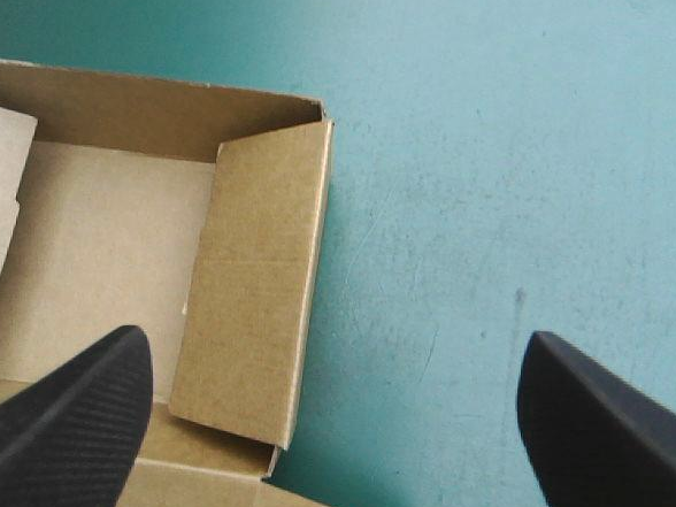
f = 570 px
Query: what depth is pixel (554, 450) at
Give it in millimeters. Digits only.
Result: 108
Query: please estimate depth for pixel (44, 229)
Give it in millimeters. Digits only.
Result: 423
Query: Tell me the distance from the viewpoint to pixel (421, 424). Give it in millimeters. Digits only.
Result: 386
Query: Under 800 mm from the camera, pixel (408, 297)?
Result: Yes
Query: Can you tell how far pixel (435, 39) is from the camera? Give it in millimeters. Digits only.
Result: 454
